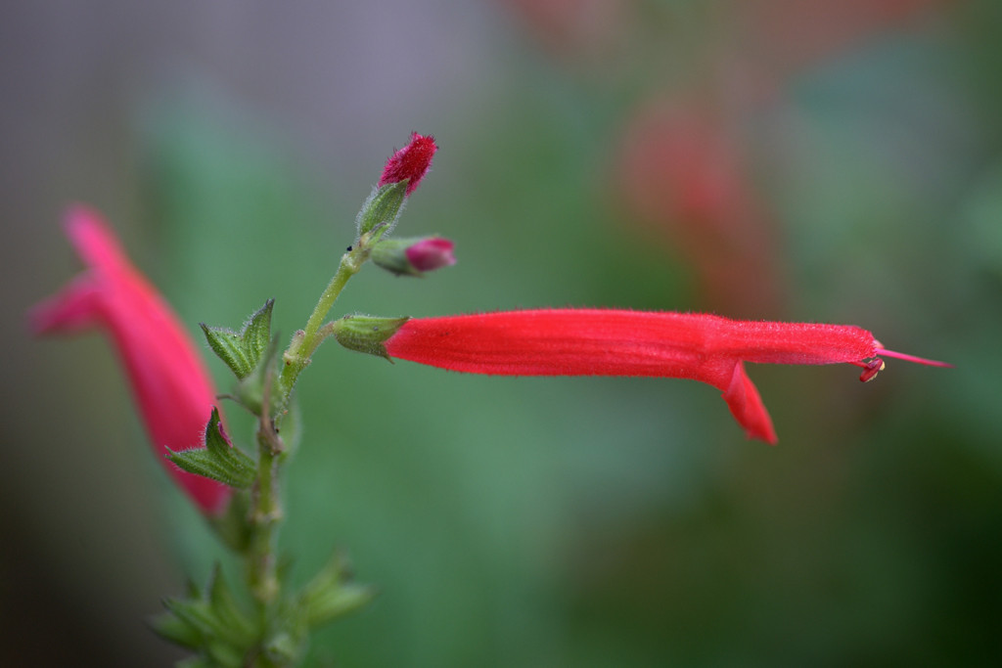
<question>What is the real-world size of the flower tube at pixel column 637, row 348 at its longest?</question>
<answer>approximately 3.6 cm</answer>
<question>How far away does the small pink bud at pixel column 413, row 254 sit from the point where this was shot?</question>
<answer>approximately 7.3 cm</answer>
<question>Tell me how wide the flower tube at pixel column 637, row 348 is.</question>
<answer>approximately 0.4 cm</answer>
